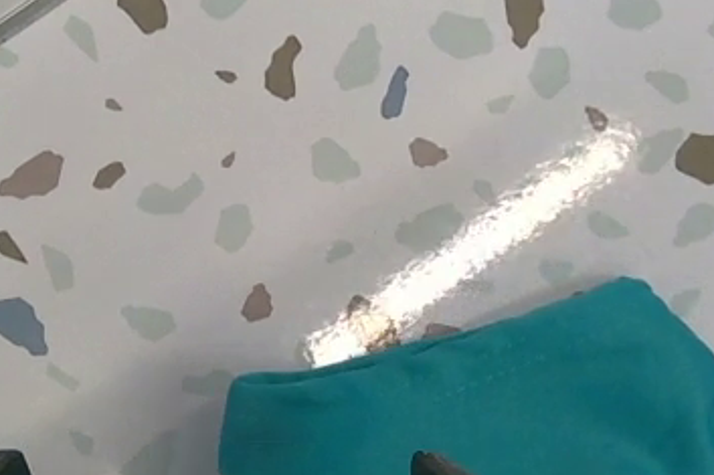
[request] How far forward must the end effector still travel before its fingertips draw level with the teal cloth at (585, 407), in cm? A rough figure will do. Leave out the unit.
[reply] 5
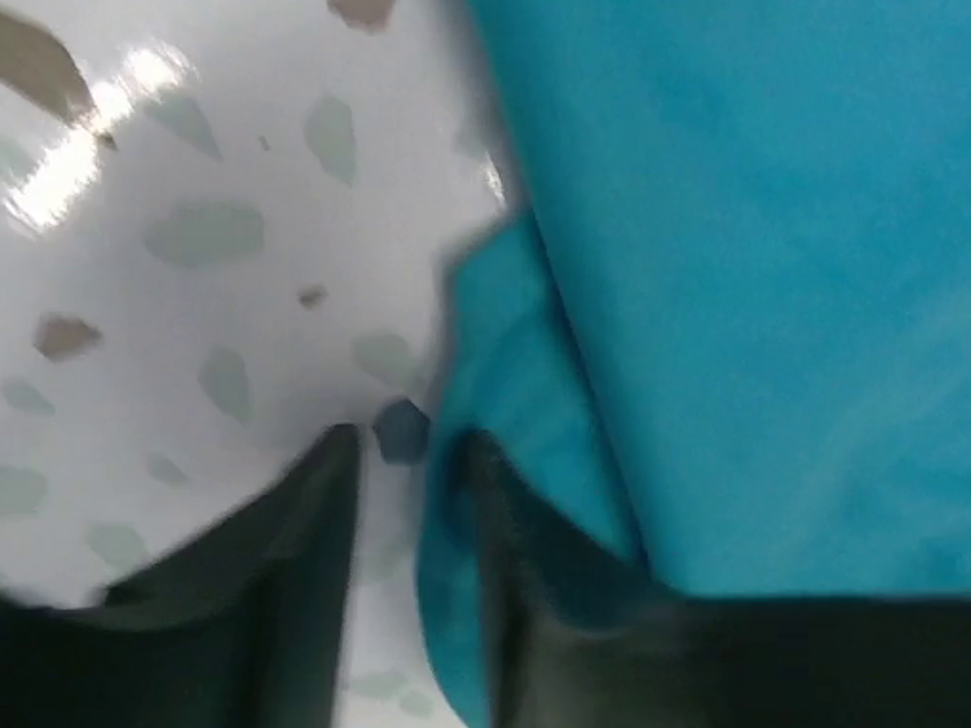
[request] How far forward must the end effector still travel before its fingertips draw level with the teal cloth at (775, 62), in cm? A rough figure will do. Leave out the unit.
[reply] 4
